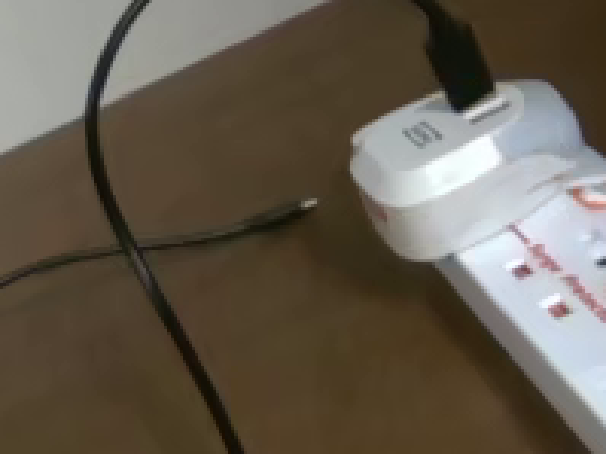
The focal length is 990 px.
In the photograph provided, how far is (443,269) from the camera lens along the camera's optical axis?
368 millimetres

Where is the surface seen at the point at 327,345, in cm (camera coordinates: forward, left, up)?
(37.4, -0.7, -4.3)

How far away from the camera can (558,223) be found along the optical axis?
351 mm

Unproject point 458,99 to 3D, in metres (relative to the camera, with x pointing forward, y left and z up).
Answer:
(0.360, -0.049, 0.043)

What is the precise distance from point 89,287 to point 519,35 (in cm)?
24.2

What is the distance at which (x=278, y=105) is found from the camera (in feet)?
1.774

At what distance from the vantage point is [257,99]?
1.810ft

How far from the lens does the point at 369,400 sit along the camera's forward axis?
347 millimetres

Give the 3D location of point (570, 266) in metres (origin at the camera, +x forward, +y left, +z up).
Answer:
(0.336, -0.078, -0.012)

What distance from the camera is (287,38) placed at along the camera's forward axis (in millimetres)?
605

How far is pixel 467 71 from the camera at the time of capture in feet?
1.164

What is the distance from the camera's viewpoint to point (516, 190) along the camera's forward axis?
0.352 m

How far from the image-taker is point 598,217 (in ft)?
1.149

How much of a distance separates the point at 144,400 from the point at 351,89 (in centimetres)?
21.9
